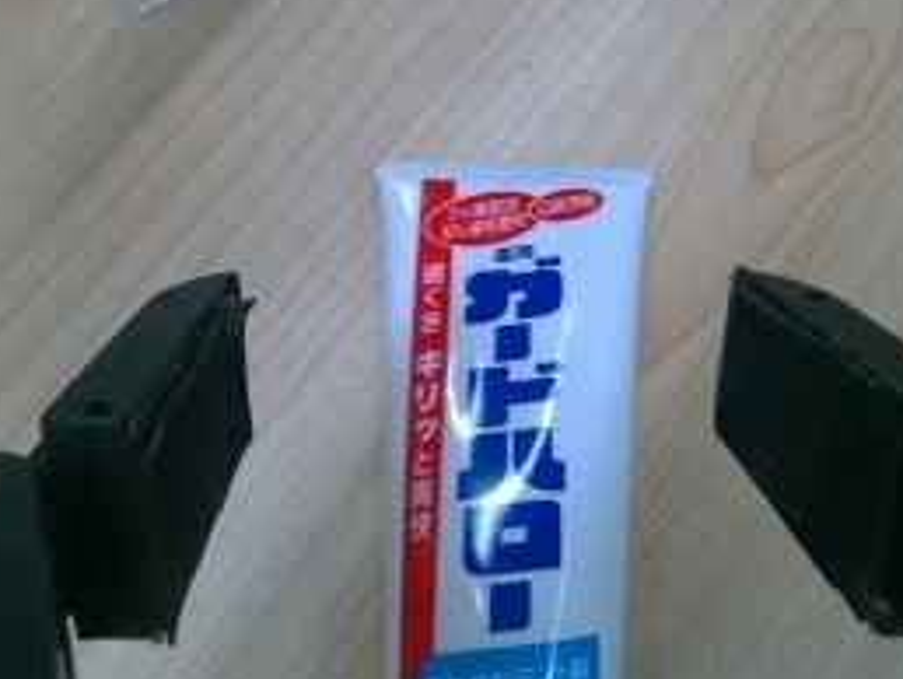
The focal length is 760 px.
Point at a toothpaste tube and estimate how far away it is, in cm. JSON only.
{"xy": [512, 236], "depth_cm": 16.2}
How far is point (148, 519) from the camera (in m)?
0.070
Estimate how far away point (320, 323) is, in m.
0.177
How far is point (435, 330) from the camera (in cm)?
15.4
